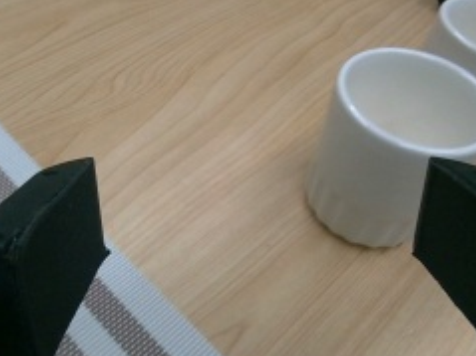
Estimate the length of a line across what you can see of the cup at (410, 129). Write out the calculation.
Physical span: about 8.4 cm
Edge pixels: (375, 245), (433, 57)
Span in pixels = sqrt((433 - 375)^2 + (245 - 57)^2) = 197 px
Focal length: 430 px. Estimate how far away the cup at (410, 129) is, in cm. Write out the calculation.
Depth = focal length * physical span / span in pixels = 430 * 8.4 / 197 = 18.3 cm
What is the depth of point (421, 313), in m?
0.185
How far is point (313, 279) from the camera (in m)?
0.190
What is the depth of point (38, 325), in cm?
7.4
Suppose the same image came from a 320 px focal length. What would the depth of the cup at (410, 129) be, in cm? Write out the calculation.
Depth = focal length * physical span / span in pixels = 320 * 8.4 / 197 = 13.6 cm
